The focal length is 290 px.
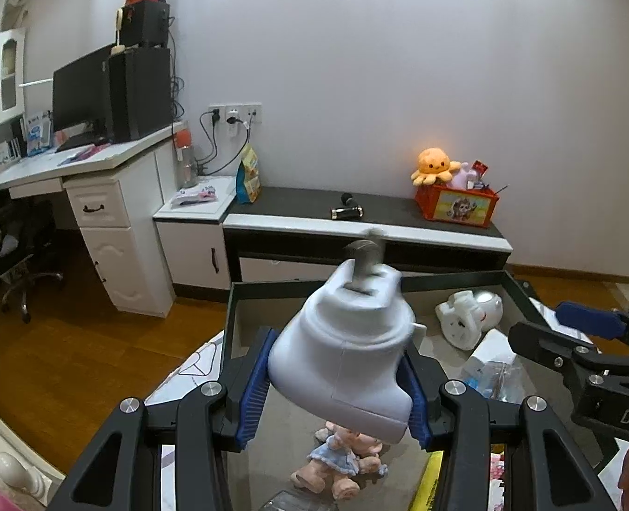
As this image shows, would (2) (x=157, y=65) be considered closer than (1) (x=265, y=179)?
Yes

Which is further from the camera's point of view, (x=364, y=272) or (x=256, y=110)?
(x=256, y=110)

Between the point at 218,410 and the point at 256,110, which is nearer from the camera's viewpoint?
the point at 218,410

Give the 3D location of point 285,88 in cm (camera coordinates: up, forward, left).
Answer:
(69.5, 104.9, 12.9)

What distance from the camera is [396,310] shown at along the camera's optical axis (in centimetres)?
8.2

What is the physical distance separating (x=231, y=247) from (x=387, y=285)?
3.483ft

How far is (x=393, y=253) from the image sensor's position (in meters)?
1.04

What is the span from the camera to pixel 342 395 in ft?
0.27

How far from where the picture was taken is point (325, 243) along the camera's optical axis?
1.04m

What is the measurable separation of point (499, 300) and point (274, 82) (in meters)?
1.16

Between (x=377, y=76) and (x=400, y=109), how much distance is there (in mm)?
176

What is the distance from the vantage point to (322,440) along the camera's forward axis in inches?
6.79

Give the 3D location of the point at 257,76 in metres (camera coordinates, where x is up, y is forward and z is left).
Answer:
(0.749, 1.022, 0.246)

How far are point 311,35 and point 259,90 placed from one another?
0.33m

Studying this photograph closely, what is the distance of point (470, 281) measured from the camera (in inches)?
10.19

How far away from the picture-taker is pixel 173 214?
99.9cm

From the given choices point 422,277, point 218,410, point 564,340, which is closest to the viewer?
point 218,410

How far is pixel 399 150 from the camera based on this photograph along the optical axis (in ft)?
3.85

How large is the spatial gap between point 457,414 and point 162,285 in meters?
1.27

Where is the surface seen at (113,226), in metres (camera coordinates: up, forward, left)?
(0.105, 0.845, 0.724)

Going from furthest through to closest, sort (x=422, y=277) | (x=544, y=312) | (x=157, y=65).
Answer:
(x=157, y=65) > (x=544, y=312) > (x=422, y=277)

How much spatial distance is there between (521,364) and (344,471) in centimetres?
21.3

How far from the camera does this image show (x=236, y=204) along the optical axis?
1.14 m
